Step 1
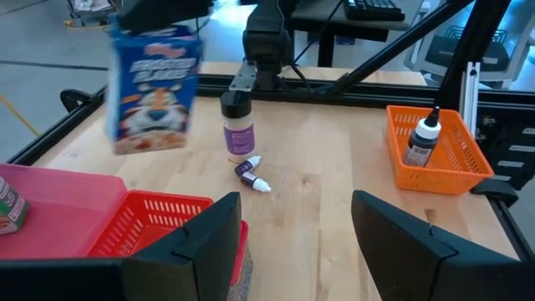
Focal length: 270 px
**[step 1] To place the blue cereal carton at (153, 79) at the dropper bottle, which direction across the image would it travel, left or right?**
right

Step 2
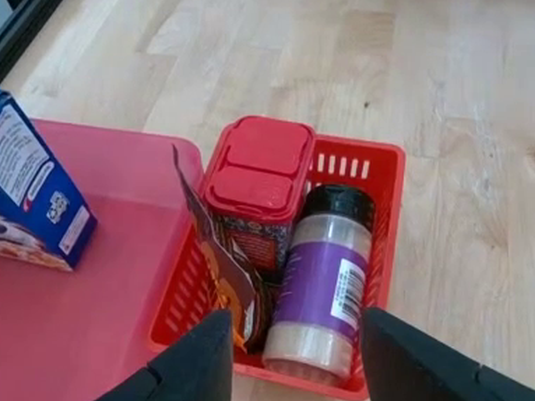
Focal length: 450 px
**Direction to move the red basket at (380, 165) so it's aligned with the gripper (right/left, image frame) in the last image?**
left

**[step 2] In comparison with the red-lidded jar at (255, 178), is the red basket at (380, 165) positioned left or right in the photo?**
right

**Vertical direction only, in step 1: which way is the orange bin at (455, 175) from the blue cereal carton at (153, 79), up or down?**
down

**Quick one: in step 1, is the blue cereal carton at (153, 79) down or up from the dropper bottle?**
up

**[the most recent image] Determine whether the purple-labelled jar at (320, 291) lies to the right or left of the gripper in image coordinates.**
right

